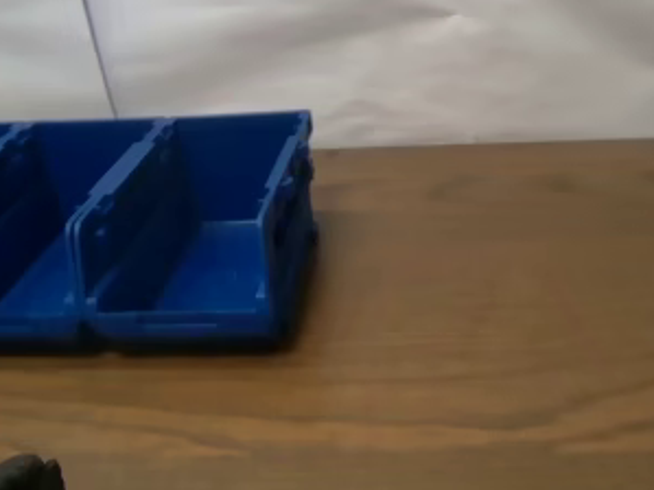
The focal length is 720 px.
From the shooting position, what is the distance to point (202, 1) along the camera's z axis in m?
0.567

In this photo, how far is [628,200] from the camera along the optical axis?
0.498m

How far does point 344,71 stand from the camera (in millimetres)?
582

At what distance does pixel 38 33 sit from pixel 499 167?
0.387 meters

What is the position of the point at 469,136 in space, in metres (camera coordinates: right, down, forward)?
(0.121, -0.092, 0.598)

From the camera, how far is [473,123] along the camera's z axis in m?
0.591

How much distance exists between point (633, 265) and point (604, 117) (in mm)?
191

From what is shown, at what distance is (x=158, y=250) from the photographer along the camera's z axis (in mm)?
455

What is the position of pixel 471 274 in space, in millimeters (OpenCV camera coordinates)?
(90, 18, 438)

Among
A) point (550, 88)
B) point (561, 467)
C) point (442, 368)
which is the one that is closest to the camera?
point (561, 467)

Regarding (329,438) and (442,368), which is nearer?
(329,438)

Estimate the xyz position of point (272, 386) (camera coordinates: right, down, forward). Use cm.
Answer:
(-2.7, 7.2, 37.2)

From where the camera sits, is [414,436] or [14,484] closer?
[14,484]

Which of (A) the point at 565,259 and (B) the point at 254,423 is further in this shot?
(A) the point at 565,259

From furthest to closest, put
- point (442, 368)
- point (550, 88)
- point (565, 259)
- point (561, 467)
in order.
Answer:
point (550, 88), point (565, 259), point (442, 368), point (561, 467)

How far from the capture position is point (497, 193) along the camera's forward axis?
1.726ft

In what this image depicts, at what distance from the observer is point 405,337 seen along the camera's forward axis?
0.392 meters

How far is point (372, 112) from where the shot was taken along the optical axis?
0.599 meters

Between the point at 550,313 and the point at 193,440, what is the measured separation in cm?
20.1

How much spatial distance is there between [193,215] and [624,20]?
14.00 inches

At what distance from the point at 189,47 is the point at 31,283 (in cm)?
22.7

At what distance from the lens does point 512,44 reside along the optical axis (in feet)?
1.809

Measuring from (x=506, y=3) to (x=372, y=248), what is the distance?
22.3 cm
